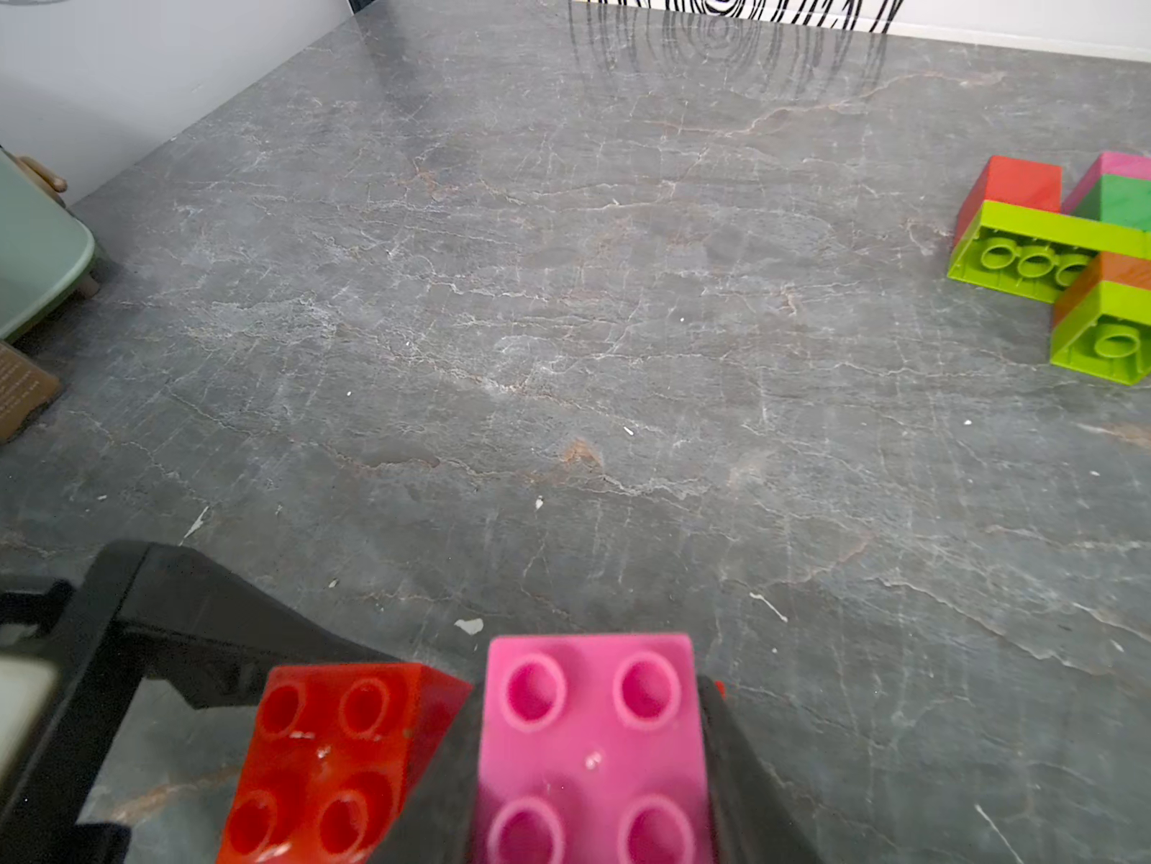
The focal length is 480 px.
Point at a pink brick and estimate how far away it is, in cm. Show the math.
Position in the image: (589, 747)
Opposite edges: (480, 748), (705, 748)
Size in the image = 705 - 480 = 225 px
Physical size ~ 3.1 cm
Depth = focal length * physical size / size in the image = 480 * 3.1 / 225 = 6.6 cm
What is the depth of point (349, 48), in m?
0.487
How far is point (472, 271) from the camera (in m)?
0.299
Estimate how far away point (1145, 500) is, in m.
0.190
